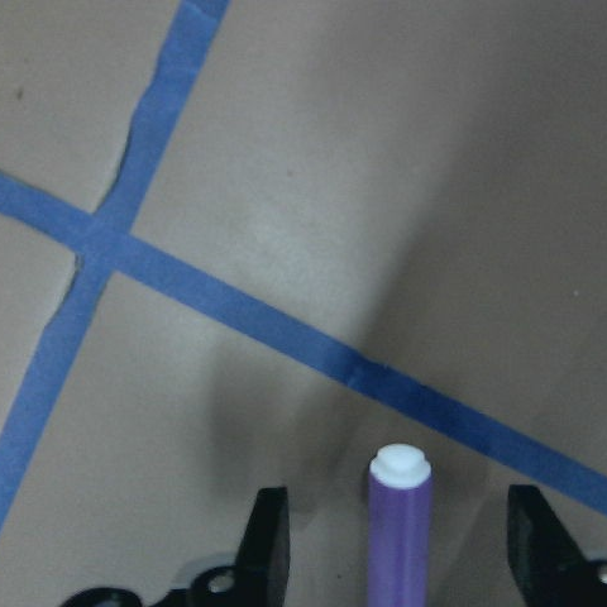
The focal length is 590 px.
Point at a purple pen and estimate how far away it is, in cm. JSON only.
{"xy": [400, 468], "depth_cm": 14.8}
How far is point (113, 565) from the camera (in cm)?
16.5
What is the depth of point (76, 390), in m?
0.154
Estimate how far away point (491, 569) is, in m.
0.164
